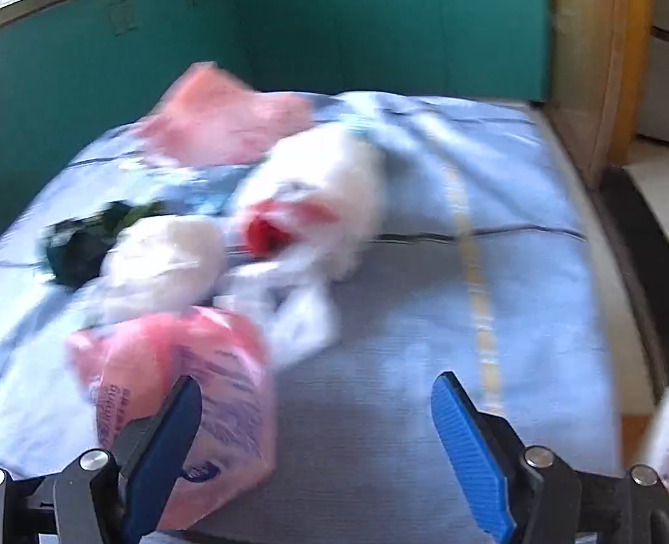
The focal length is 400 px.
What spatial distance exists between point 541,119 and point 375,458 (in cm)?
167.7

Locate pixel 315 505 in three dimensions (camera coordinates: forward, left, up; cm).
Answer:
(12.8, 0.6, -8.6)

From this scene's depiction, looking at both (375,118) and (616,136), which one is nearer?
(375,118)

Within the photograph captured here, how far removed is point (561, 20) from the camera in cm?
107.1

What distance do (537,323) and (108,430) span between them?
18.1 cm

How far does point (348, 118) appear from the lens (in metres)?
0.271

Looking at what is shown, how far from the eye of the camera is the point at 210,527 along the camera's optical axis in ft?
0.402

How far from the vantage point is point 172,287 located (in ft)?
0.582

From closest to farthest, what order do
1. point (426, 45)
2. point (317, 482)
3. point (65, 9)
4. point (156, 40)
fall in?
point (317, 482), point (65, 9), point (156, 40), point (426, 45)

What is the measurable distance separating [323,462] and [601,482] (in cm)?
10.3

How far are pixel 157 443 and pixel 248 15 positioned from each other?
5.850 ft

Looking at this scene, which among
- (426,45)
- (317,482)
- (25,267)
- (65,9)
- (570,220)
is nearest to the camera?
(317,482)

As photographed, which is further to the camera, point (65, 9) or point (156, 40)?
point (156, 40)

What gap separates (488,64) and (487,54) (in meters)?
0.044

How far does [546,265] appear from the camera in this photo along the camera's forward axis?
0.194 meters

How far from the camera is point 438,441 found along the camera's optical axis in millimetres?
140

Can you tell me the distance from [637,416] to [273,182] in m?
0.791

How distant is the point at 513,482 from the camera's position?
6.7cm

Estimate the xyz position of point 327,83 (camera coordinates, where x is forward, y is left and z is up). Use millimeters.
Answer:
(1599, 24, 829)

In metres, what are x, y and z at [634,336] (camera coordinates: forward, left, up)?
(0.680, -0.665, -0.137)

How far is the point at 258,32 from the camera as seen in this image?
1.465 m

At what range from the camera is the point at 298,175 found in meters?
0.168

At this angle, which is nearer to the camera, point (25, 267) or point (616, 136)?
point (25, 267)
